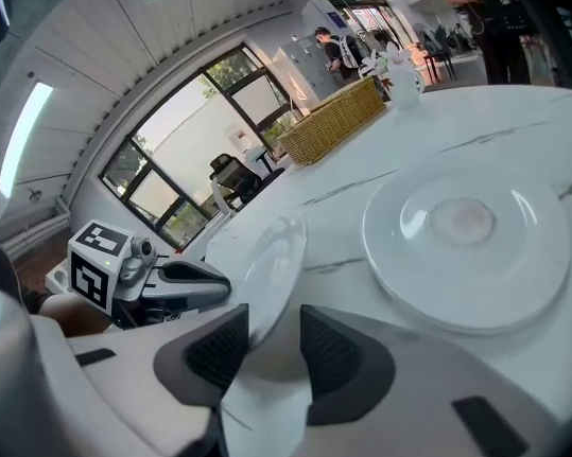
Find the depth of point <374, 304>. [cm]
9.4 centimetres.
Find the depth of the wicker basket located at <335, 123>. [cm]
33.4 centimetres.
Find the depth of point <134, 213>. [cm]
224.4 centimetres.
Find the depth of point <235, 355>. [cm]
7.7 centimetres.
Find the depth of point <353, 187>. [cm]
20.1 centimetres.
